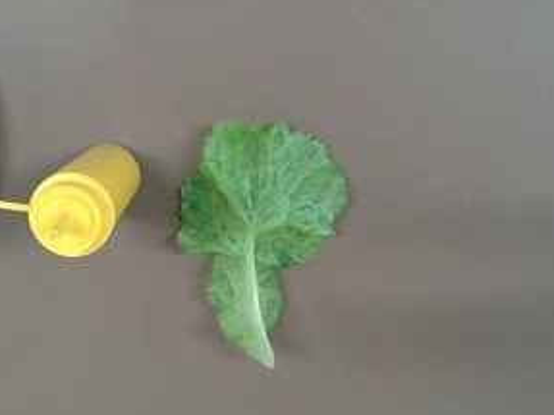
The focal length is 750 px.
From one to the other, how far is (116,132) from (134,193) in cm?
4.7

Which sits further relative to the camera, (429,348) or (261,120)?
(429,348)

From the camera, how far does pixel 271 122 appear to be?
21.20 inches

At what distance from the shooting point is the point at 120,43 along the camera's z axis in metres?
0.521

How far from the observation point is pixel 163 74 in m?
0.527

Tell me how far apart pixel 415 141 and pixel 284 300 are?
0.496ft

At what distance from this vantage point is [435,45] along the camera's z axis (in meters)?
0.534

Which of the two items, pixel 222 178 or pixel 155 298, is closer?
pixel 222 178

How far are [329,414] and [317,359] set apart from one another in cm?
4.5

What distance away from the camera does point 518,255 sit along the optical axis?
0.568m

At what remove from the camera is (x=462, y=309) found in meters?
0.574

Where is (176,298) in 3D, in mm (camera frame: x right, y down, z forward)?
(-76, 68, 561)

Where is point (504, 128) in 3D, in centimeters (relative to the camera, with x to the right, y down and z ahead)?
(16.2, -5.7, 54.8)

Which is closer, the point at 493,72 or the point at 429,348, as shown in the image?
the point at 493,72

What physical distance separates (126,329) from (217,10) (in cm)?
24.6

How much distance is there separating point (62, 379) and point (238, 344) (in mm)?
143

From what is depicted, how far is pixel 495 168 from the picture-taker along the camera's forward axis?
55.4 cm

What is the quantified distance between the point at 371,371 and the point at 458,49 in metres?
0.248

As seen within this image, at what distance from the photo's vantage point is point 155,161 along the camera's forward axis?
54.0 centimetres

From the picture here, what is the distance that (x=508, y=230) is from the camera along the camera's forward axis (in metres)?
0.564

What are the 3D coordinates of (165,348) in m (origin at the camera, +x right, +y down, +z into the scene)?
(-0.086, 0.107, 0.569)
